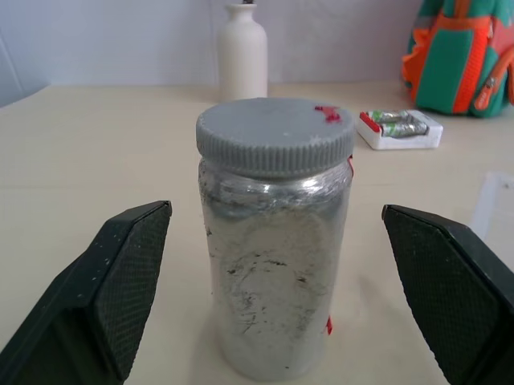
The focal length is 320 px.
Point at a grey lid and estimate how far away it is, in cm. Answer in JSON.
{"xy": [263, 136], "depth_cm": 7.5}
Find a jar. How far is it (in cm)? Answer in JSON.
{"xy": [275, 176], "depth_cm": 7.6}
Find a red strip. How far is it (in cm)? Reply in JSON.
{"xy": [365, 116], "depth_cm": 36.2}
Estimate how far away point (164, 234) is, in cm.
9.9
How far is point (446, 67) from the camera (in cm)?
40.5
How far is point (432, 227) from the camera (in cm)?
7.6
